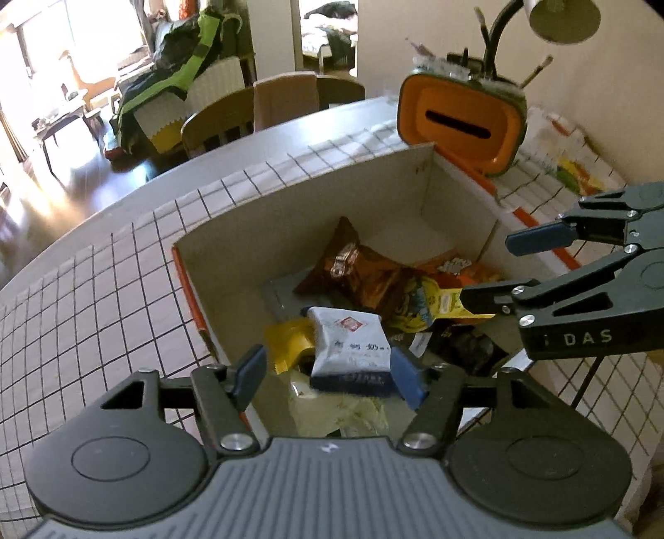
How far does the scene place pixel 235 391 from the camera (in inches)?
3.46

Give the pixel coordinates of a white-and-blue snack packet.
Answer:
(353, 353)

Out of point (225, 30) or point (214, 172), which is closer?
point (214, 172)

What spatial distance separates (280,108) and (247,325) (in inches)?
22.03

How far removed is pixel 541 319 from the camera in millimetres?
99

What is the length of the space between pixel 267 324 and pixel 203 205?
21.7cm

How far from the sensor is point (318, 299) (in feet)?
0.923

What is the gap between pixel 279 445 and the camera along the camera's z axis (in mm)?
59

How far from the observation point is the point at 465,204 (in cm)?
28.5

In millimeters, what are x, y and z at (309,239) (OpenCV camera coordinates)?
(-18, -35, 296)

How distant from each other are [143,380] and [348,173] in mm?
238

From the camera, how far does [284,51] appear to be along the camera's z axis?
1.668m

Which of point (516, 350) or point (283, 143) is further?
point (283, 143)

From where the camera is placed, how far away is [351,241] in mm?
270

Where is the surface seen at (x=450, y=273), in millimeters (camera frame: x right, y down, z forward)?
(105, -2, 256)

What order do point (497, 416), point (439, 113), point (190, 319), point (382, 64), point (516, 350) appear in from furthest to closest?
1. point (382, 64)
2. point (439, 113)
3. point (190, 319)
4. point (516, 350)
5. point (497, 416)

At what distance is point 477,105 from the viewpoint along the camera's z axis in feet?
1.088

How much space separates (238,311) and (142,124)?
167.2 cm

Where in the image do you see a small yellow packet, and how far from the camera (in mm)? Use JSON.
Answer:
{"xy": [291, 340], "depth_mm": 223}
